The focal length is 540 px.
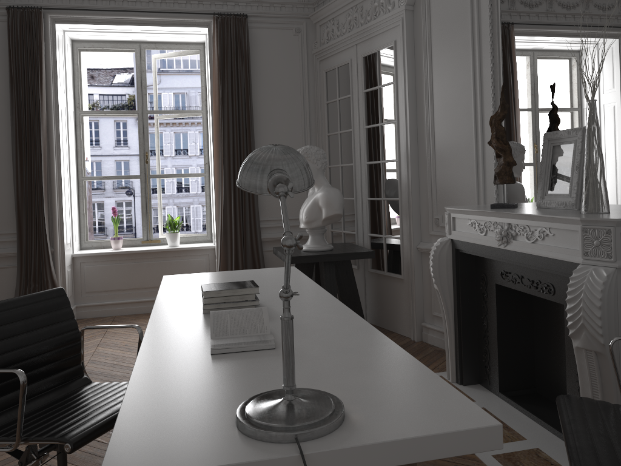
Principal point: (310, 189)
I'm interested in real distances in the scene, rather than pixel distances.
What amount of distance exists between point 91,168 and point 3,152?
3457mm

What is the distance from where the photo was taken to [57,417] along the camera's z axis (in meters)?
1.90

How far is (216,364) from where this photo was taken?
1.75 m

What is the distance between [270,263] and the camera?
18.9ft

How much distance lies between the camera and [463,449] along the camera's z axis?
123 centimetres

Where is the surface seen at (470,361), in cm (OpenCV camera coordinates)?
(102, 110, 343)

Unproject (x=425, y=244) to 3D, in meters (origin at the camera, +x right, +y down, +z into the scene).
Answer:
(0.93, 0.45, 4.36)

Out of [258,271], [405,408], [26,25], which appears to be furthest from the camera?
[26,25]

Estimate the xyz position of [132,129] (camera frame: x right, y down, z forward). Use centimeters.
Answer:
(-293, -98, 881)

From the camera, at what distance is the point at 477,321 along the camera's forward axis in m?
3.44

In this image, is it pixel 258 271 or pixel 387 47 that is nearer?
pixel 258 271

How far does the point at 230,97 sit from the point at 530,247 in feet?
12.1

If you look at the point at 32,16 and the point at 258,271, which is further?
the point at 32,16

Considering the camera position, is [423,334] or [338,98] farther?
[338,98]

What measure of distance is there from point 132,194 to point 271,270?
5807 millimetres

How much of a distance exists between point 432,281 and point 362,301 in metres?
1.01

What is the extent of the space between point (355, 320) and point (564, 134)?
1.61 m

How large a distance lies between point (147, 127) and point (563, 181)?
459 cm

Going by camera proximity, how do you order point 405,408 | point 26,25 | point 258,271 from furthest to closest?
point 26,25 > point 258,271 > point 405,408

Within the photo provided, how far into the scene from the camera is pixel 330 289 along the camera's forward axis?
14.7 feet

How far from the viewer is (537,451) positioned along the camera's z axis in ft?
8.44

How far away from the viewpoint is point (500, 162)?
3207 mm

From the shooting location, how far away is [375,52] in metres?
4.82
